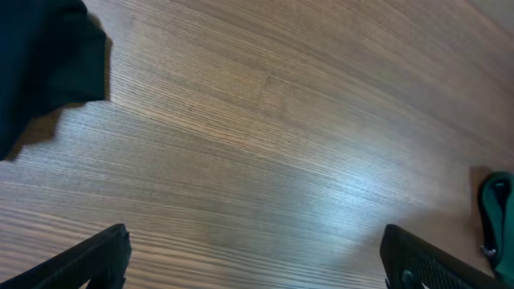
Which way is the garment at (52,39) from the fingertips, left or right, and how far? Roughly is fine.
17 cm to the left
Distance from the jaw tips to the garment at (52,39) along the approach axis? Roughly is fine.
roughly 16 cm
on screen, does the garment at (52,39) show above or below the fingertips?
above
